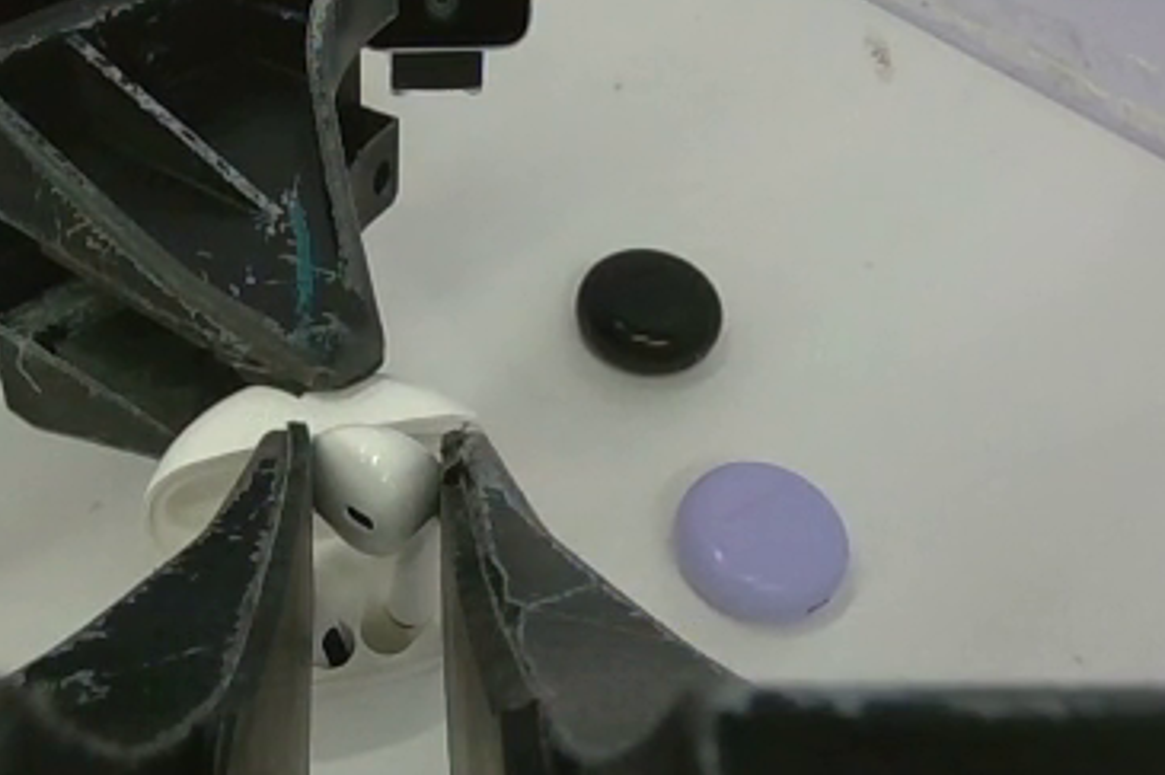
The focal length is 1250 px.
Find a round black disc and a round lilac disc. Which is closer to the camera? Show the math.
Round black disc: at (652, 310), depth ≈ 41.2 cm
Round lilac disc: at (764, 537), depth ≈ 34.9 cm
Compare the depths: 34.9 < 41.2
Closer to the camera: round lilac disc
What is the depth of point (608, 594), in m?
0.095
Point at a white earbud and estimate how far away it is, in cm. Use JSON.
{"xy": [387, 483], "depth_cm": 14.0}
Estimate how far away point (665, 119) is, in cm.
51.0
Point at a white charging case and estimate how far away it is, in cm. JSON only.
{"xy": [202, 470], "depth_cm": 15.5}
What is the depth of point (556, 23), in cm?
55.3
